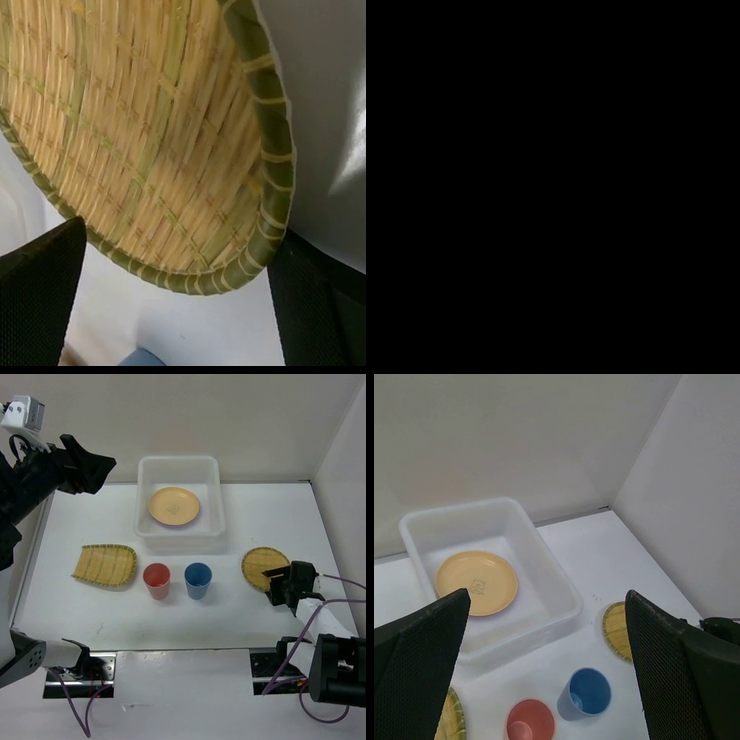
**Question:** Which way is the tray located at (120, 106) from the fingertips, left or right, and how far (mm)? Answer in JSON. Use signs: + is right.
**Answer:** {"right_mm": -23}

**Question:** In gripper-forward terms, how far away is the tray located at (120, 106) from the tips (mm)? Answer in JSON.
**Answer:** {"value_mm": 43}

